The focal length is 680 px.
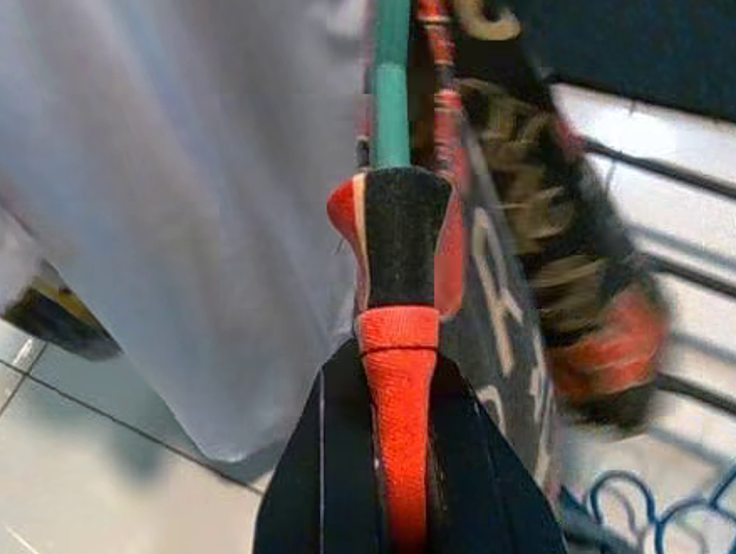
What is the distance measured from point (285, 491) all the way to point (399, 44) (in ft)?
0.235

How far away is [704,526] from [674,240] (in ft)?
0.978

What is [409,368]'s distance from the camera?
78mm

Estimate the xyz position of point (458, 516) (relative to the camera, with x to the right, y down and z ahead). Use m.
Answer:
(0.009, 0.024, 0.069)

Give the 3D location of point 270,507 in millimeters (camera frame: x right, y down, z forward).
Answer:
(-10, 25, 71)

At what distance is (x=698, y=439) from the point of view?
2.240ft

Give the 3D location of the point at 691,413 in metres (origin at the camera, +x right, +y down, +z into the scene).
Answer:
(0.324, 0.137, 0.694)

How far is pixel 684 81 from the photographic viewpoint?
2.674 ft

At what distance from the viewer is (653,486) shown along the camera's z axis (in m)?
0.669

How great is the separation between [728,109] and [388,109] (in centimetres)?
81.8

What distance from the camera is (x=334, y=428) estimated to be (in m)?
0.078

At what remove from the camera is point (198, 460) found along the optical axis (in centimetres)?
73.6

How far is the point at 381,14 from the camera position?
0.361 ft

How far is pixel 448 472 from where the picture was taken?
0.074 m

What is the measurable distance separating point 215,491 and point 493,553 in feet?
2.323

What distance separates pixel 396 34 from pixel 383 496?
0.073 metres

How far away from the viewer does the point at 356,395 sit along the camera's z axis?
8.3 centimetres
